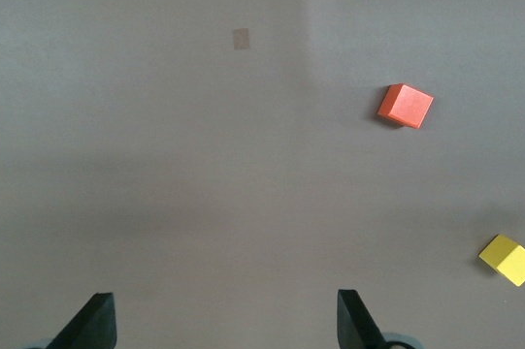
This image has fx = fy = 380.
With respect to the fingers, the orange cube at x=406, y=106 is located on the right.
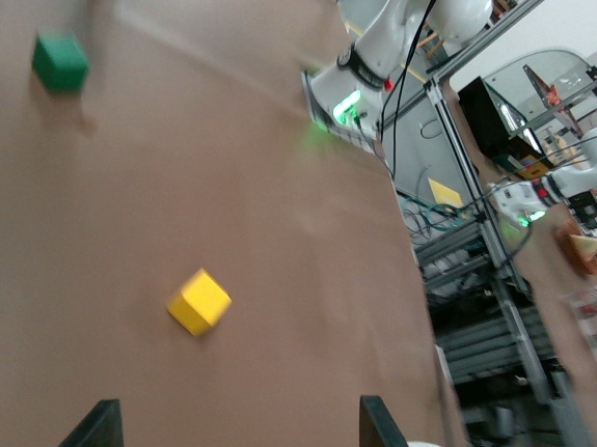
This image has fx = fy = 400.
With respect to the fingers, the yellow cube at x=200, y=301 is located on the left.
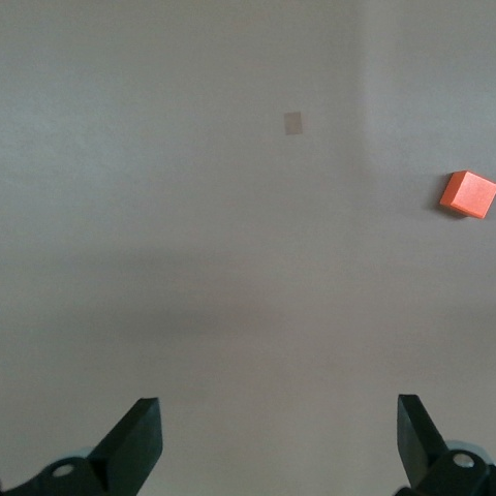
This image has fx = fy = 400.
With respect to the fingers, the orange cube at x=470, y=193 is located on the right.
